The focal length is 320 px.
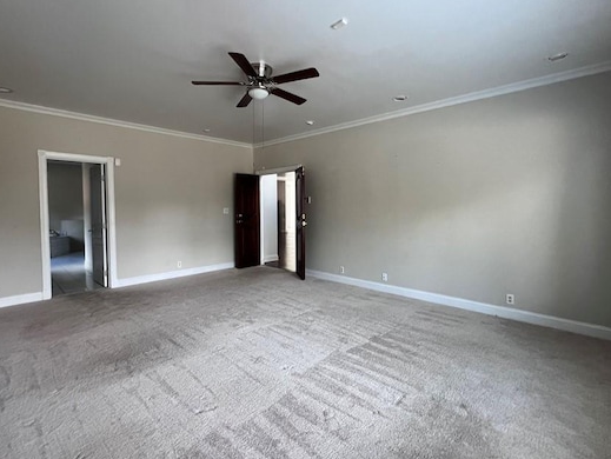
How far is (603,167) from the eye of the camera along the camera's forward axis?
128 inches

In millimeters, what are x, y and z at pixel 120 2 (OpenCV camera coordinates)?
(-1234, -1511, 2040)

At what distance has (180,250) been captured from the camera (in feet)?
19.6

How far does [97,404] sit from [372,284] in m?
3.90

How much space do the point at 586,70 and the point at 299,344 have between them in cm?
392

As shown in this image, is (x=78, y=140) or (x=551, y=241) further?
(x=78, y=140)

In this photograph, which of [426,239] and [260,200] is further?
[260,200]

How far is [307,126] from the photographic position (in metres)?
5.44

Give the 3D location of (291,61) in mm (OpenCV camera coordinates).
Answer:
(-138, -1577, 2950)

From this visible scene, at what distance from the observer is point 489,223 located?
398cm

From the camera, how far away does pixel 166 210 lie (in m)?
5.73

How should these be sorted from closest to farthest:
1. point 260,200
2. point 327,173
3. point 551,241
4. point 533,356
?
1. point 533,356
2. point 551,241
3. point 327,173
4. point 260,200

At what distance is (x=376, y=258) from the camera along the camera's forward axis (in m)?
5.10

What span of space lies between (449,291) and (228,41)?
390 centimetres

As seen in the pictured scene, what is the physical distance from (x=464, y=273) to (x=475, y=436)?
2578mm

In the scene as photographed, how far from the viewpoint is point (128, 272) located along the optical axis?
209 inches

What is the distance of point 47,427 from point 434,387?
2.55 meters

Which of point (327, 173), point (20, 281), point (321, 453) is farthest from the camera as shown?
point (327, 173)

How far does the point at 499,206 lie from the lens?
12.8 feet

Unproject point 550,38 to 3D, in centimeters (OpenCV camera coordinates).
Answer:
(199, -157, 264)

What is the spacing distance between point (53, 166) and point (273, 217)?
6.24 m

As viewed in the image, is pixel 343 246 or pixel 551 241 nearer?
pixel 551 241

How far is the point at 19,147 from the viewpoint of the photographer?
13.5 ft
